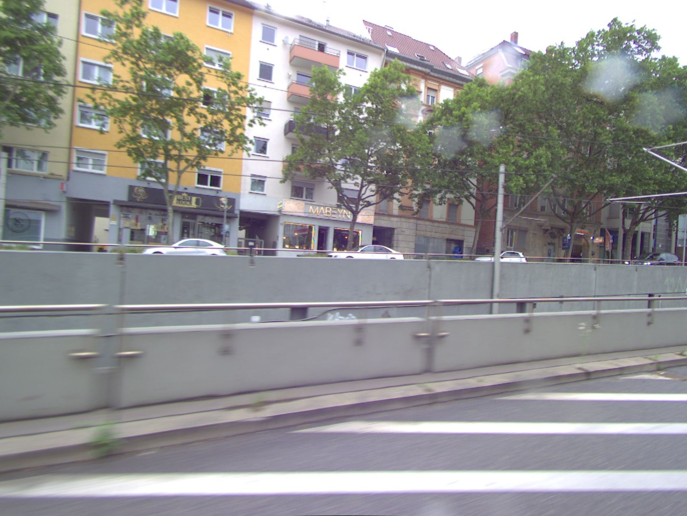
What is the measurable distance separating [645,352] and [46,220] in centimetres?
3101

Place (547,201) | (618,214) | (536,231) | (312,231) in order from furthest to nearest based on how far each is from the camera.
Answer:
(618,214) > (536,231) > (547,201) > (312,231)

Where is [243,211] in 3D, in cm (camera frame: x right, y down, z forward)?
(-853, -375, 3599)

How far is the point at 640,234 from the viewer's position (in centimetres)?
5293

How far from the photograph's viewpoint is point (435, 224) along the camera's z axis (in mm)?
38715

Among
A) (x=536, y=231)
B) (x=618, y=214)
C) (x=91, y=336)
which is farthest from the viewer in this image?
(x=618, y=214)

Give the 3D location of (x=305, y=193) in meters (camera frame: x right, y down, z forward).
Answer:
(-3.03, -4.99, 34.07)

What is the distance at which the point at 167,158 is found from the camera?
29.4m

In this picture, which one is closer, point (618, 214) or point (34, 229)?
point (34, 229)

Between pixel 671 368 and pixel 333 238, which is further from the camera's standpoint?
pixel 333 238

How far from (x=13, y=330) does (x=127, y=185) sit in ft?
67.3

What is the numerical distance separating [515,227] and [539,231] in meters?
3.38

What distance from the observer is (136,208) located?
28.7m

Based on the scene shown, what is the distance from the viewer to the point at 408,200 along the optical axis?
123 ft

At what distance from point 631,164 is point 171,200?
115ft

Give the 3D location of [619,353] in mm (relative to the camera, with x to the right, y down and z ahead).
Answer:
(4369, 1457, 6642)

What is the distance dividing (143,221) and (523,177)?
28.3 m

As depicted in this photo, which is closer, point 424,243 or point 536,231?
point 424,243

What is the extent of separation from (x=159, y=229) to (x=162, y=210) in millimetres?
4470

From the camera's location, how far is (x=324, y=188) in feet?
112

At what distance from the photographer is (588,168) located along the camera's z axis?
39844 mm

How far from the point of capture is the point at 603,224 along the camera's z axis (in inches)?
2000

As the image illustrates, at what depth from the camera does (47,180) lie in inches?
1050
